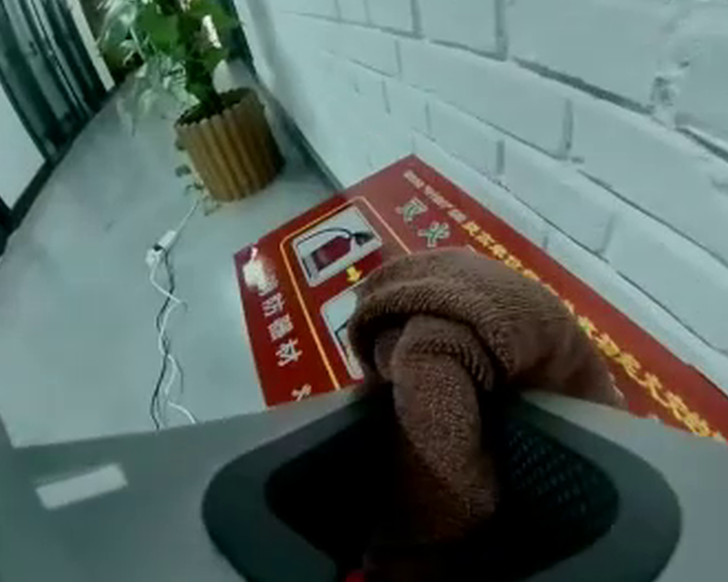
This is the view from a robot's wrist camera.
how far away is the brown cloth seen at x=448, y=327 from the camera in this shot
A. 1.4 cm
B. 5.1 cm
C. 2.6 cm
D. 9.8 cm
D.
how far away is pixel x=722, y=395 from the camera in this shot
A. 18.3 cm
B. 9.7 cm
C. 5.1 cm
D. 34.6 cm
B.
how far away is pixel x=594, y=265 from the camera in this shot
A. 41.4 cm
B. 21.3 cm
B.
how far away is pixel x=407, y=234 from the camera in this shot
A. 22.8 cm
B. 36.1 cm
A.
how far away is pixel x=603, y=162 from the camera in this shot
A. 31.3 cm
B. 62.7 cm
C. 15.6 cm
C.
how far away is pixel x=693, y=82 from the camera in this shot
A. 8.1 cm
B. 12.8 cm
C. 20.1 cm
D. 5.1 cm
A.
